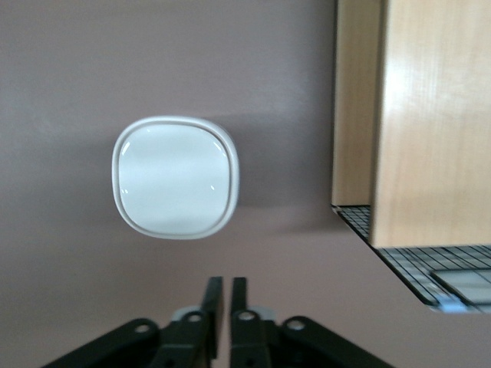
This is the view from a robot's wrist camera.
The estimated width of the lid @ (176, 162) is 12.9 centimetres.
